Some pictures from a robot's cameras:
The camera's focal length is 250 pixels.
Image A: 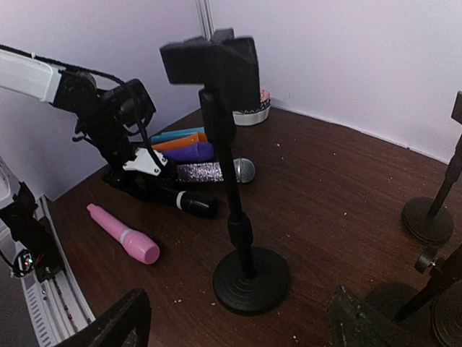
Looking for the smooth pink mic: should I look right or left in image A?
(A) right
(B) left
B
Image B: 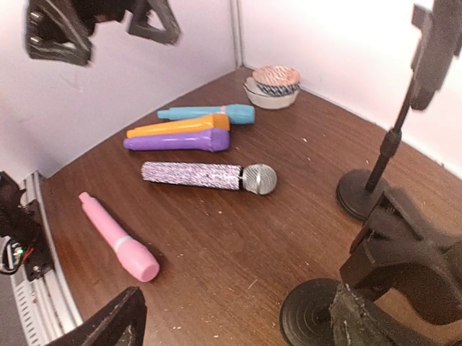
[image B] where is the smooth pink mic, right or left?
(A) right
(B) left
B
